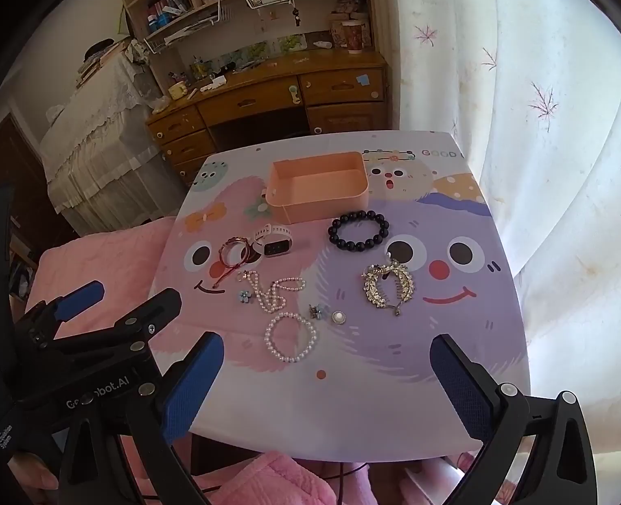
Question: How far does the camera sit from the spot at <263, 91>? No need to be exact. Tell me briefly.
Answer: The depth is 89 cm.

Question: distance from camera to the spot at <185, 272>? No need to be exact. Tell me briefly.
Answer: Roughly 44 cm.

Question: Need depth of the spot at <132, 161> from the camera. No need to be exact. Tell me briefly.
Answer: Close to 107 cm.

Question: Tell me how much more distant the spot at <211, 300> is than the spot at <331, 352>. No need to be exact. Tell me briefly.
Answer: 8 cm farther.

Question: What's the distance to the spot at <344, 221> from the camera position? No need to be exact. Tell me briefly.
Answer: Around 41 cm.

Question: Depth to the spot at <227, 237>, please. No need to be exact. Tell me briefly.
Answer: The spot at <227, 237> sits about 46 cm away.

